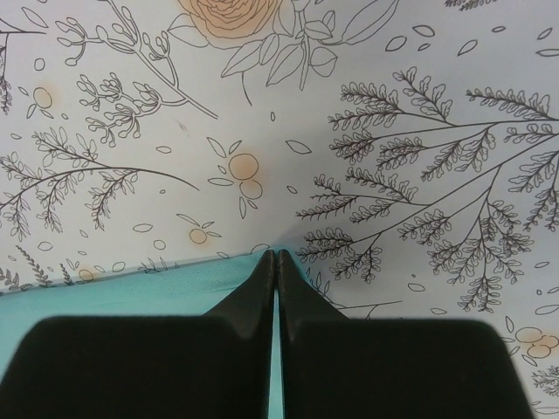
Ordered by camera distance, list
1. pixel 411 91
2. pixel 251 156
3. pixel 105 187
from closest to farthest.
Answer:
pixel 411 91 → pixel 251 156 → pixel 105 187

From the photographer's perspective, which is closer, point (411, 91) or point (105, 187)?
point (411, 91)

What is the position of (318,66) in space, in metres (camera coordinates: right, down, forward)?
(0.013, -0.050, 0.117)

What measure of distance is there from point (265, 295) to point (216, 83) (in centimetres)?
8.1

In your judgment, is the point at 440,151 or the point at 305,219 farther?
the point at 305,219

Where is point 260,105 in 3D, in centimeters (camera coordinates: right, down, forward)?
(-0.7, -4.0, 12.7)

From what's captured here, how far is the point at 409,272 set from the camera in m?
0.141

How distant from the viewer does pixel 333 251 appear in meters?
0.145

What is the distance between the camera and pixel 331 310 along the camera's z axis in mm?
83

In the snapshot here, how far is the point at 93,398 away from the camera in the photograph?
0.096 ft

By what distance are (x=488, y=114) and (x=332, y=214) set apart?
0.208 feet

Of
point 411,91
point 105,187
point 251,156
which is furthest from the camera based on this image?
point 105,187

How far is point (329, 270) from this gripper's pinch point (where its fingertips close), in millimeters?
24

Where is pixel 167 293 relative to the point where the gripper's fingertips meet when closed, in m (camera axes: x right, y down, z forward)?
(-0.057, 0.022, 0.028)

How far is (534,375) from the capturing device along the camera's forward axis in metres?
0.148

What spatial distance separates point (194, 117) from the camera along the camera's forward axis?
135 millimetres

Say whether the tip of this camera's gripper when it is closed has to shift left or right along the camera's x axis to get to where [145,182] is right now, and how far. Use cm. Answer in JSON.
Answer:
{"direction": "left", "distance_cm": 5.9}

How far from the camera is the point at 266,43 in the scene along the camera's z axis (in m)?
0.117

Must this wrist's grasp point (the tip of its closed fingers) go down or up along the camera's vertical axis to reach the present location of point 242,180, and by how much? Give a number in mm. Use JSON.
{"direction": "up", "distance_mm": 33}

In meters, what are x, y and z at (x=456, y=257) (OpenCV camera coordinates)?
(0.069, 0.017, 0.134)

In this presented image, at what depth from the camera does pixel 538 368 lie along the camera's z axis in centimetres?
14.6

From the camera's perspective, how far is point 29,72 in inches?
5.63

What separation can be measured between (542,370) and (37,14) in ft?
0.830

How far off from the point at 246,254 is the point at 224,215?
21mm

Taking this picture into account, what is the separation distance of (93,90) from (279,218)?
0.305ft
